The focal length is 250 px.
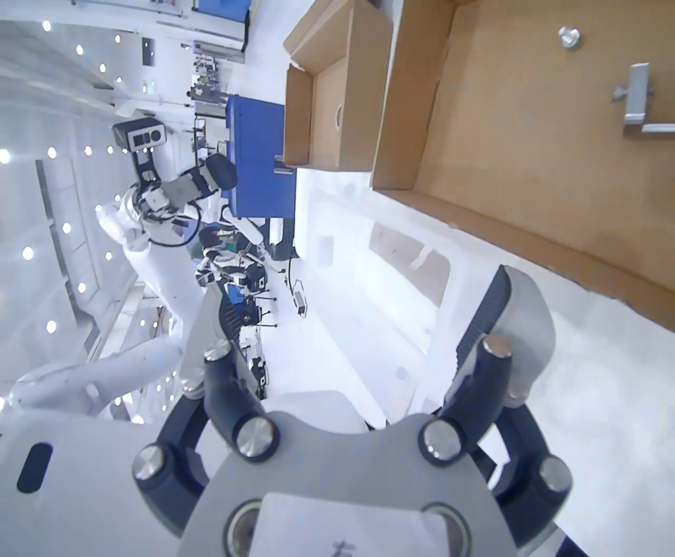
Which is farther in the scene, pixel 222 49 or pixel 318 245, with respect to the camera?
pixel 222 49

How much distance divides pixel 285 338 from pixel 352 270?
10.582 feet

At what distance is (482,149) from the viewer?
245 millimetres

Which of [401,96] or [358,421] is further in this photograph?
[358,421]

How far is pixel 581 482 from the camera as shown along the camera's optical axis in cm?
18.9

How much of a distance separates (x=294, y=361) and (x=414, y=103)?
3290 mm

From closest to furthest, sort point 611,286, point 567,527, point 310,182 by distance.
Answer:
point 611,286 < point 567,527 < point 310,182

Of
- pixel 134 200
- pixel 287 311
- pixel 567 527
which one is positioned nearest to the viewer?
pixel 567 527

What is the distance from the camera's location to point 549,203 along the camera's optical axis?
0.657ft

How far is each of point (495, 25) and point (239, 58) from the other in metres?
6.766

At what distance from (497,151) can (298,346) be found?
10.058ft

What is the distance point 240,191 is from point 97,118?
6503mm

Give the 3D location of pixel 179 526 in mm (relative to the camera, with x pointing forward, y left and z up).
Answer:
(50, 39, -58)

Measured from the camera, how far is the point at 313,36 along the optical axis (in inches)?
16.86

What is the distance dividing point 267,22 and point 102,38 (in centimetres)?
397.6

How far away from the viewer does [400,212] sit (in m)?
0.360

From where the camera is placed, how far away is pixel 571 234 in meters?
0.189

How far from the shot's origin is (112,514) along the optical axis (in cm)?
24.4

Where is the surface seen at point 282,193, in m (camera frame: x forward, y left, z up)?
(1.484, 0.381, 0.440)

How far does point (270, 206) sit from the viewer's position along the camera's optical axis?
1.441 meters

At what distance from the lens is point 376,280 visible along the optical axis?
421mm

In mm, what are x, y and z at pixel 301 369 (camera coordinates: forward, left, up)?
(2981, 547, -1218)

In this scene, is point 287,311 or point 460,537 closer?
point 460,537
